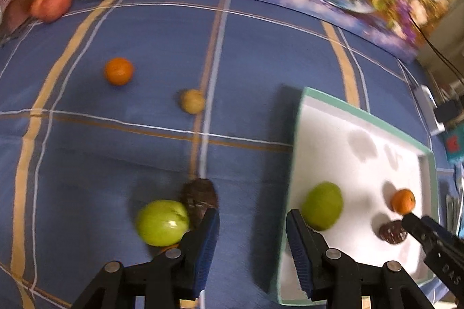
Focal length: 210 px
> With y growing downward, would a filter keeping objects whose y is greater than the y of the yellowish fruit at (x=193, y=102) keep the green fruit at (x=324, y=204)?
Yes
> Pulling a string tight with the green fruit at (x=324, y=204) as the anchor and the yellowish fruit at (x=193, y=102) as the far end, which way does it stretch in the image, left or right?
Left
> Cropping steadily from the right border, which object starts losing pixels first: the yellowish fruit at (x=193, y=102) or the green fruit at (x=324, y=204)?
The green fruit
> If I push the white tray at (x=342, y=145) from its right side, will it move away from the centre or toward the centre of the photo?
Toward the centre
